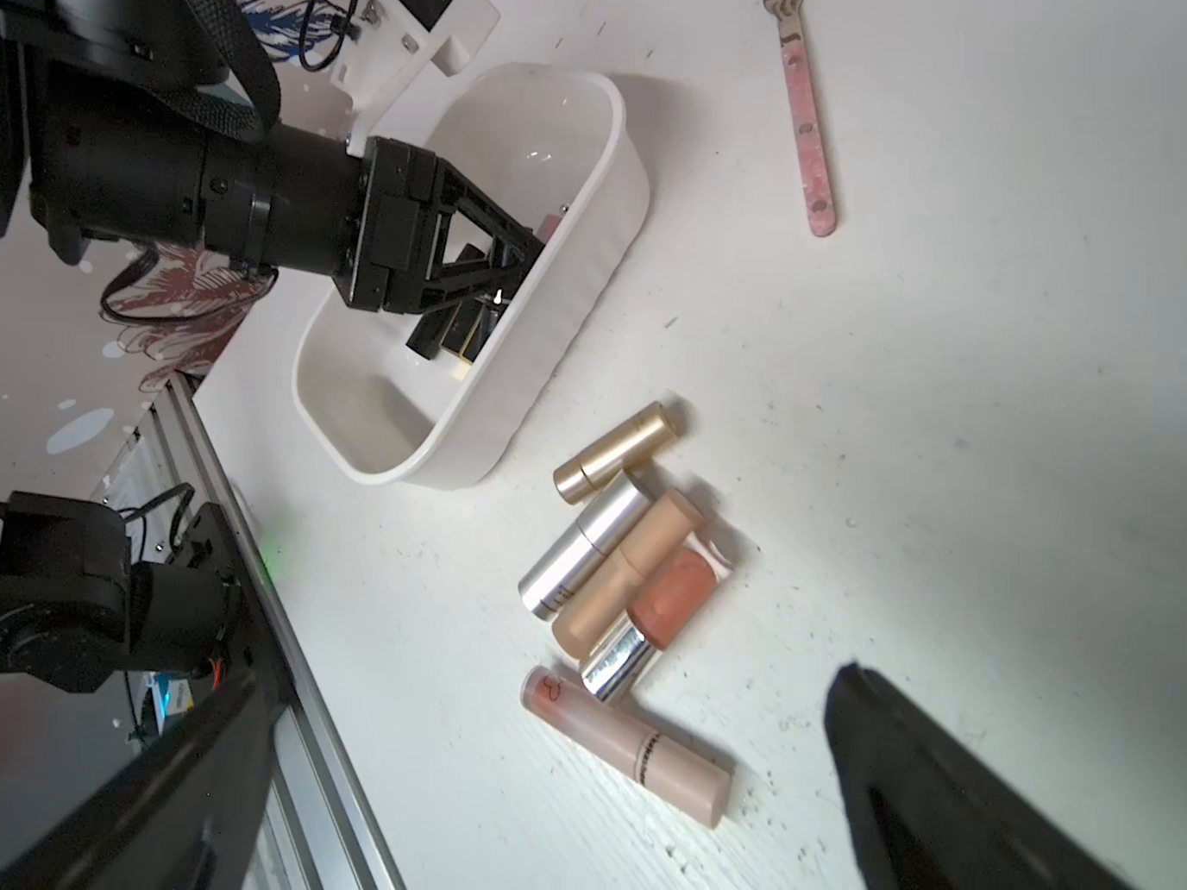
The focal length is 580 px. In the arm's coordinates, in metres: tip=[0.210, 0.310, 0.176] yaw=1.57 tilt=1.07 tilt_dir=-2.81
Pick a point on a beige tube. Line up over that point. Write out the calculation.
Beige tube: pixel (675, 773)
Going straight down, the gripper lands at: (780, 711)
Error right in the image ≈ -0.038 m
Error up in the image ≈ -0.019 m
Image right, in the arm's axes = (cos(yaw), sin(yaw)) = (cos(1.57), sin(1.57)) = (0.001, 1.000)
Image up, in the arm's axes = (-sin(yaw), cos(yaw)) = (-1.000, 0.001)
Move = error right × image right + error up × image up = -0.038 × (0.001, 1.000) + (-0.019) × (-1.000, 0.001) = (0.019, -0.038) m
New position = tip + move = (0.210, 0.310) + (0.019, -0.038) = (0.229, 0.272) m
Distance to move = √(0.019² + (-0.038)²) = 0.042 m
Lined up already (within 0.02 m)? 0.042 ≥ 0.02, so no
